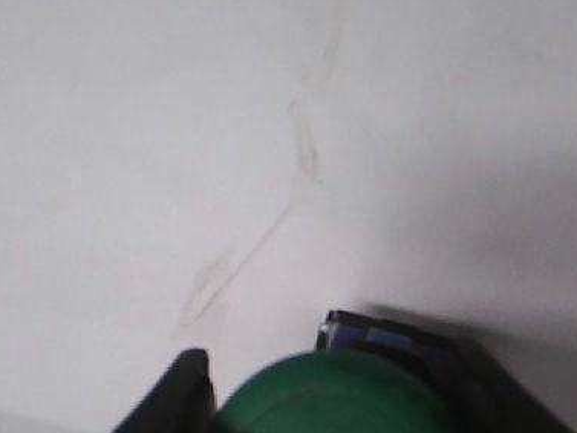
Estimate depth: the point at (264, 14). 18.7 cm
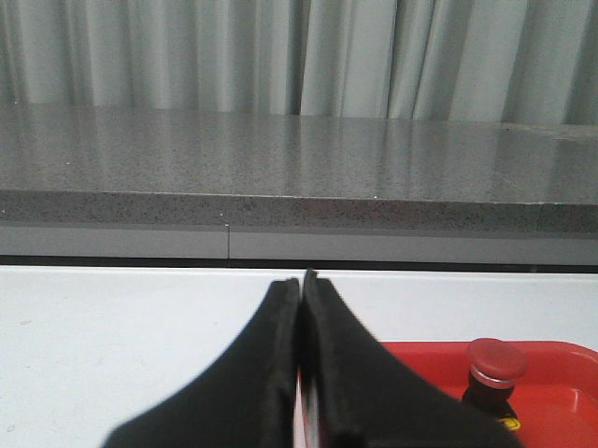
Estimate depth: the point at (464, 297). 53.4 cm
